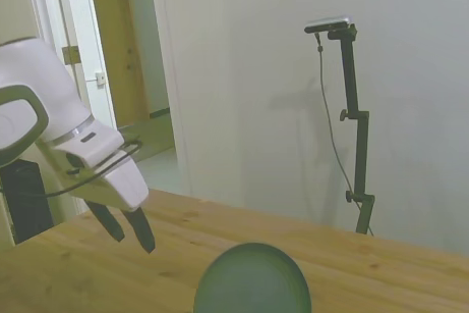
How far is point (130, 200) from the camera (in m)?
0.542
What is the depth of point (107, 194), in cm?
57.3
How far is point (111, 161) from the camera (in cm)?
53.8
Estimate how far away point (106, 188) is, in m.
0.563
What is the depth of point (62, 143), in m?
0.543
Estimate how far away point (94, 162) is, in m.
0.519
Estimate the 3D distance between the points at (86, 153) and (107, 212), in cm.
18.6
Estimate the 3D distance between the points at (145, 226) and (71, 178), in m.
0.140
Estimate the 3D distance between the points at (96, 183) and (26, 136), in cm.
13.0
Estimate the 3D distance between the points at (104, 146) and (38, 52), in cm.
14.6
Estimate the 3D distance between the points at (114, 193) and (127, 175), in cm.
3.5
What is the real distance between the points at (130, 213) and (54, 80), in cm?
21.7
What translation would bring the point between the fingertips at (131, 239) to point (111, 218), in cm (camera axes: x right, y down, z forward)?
-3.8, -3.0, 1.8
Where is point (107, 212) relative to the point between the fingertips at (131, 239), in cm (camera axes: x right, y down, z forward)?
-4.3, -4.2, 1.2
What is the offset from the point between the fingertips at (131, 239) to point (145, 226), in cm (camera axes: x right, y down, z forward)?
3.0, -3.0, -4.6
